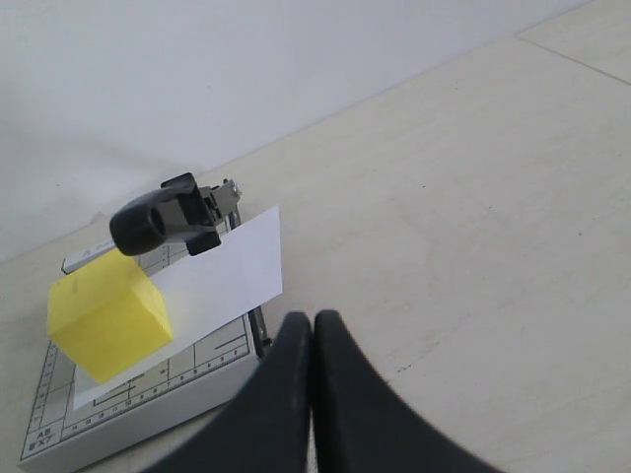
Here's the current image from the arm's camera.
The estimated depth of the spot at pixel [615, 380] from the camera is 26.7 centimetres.
The camera depth at the spot at pixel [129, 145] is 59.4 centimetres.
Looking through the camera, the spot at pixel [333, 206] is about 47.9 centimetres away.
The distance between the lens and the spot at pixel [171, 358] is 34.8 centimetres.
The distance from the camera to the spot at pixel [430, 206] comes out to 42.8 centimetres.
